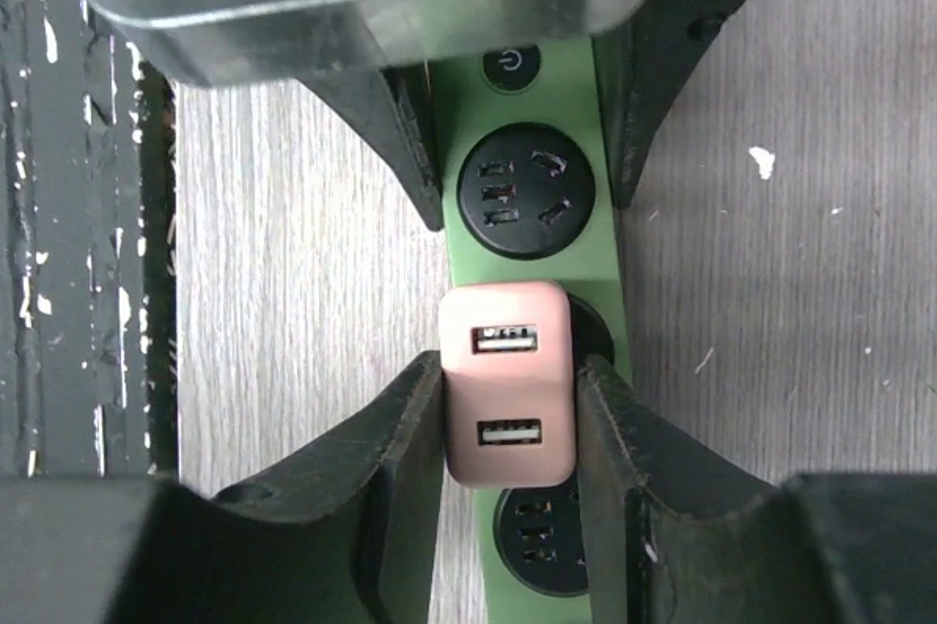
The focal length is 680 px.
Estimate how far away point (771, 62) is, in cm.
20.8
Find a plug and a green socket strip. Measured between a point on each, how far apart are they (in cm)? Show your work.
Plug: at (503, 321), depth ≈ 13.1 cm
Green socket strip: at (560, 101), depth ≈ 18.1 cm
Offset across the image ≈ 5.8 cm
Depth offset = 18.1 - 13.1 = 5.0 cm
Total distance = √(offset across the image² + depth offset²) = √(5.8² + 5.0²) = 7.7 cm
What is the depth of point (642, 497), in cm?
7.2
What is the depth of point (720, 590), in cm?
4.7
